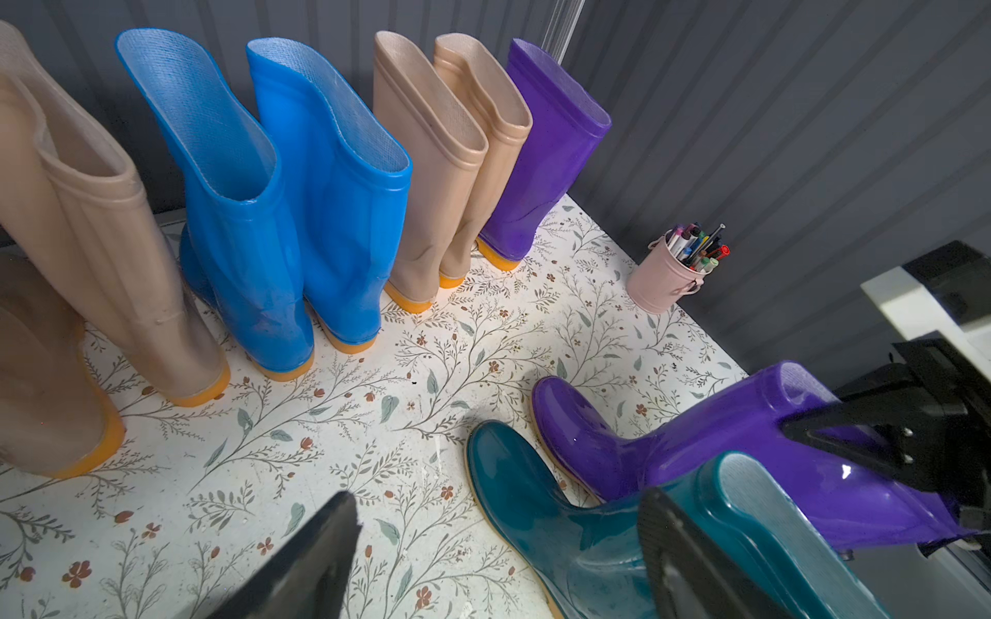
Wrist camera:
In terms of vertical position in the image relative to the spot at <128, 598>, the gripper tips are further up.
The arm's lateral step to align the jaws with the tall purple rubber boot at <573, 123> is 88 millimetres right.
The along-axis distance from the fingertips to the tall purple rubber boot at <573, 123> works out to 373 millimetres.
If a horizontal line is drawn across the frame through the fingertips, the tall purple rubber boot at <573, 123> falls above it.
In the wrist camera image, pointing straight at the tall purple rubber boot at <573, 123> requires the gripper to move up.
